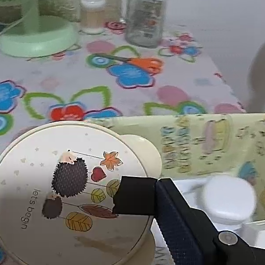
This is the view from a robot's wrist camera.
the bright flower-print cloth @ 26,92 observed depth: 0.39 m
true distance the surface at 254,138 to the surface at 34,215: 0.24 m
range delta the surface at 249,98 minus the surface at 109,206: 0.80 m
